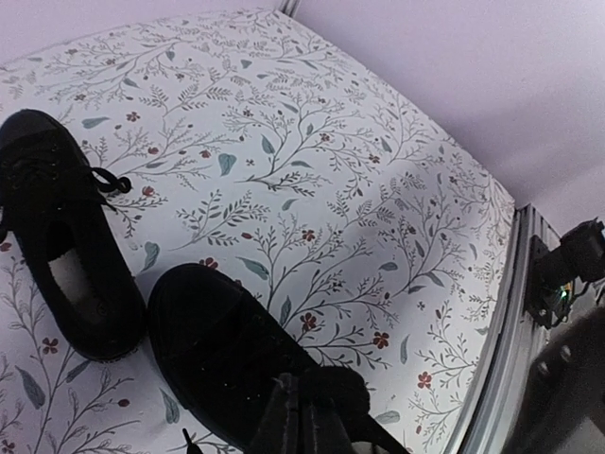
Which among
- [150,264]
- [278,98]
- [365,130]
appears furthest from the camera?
[365,130]

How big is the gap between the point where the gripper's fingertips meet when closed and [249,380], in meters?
0.102

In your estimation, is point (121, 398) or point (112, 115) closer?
point (121, 398)

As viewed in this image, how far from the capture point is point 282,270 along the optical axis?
0.284 meters

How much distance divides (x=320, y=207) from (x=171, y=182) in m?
0.156

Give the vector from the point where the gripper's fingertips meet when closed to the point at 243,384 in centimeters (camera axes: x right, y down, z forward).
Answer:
(-3.5, 4.8, 8.6)

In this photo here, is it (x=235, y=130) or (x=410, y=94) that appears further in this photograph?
(x=410, y=94)

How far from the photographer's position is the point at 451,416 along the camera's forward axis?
254 mm

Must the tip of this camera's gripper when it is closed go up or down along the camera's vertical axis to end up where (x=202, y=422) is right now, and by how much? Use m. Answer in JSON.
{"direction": "down", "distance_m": 0.081}

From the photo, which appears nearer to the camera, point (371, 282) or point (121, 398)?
point (121, 398)

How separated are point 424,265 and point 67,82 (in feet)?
1.629

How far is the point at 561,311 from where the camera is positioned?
408 millimetres

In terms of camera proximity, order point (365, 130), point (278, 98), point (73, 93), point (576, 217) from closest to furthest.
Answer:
point (73, 93)
point (278, 98)
point (365, 130)
point (576, 217)

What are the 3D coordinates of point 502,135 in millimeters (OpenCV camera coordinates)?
(417, -178, 558)

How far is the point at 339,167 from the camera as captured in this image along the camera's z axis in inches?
15.47

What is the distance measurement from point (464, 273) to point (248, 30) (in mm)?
553

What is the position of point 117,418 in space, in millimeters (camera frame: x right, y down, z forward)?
(-124, 133, 168)

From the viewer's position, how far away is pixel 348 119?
46.5 cm

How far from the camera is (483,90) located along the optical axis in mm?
534

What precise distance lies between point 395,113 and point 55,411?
611 millimetres

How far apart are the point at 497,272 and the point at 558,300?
0.528 feet

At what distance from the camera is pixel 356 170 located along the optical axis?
1.321 feet

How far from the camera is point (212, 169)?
31.8cm

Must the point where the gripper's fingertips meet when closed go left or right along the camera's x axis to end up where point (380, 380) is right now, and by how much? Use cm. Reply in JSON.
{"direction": "right", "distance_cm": 7.1}

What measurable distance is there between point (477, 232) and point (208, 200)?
384mm

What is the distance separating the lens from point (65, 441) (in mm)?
142

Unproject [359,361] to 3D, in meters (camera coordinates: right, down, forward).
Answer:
(0.052, 0.121, 0.260)
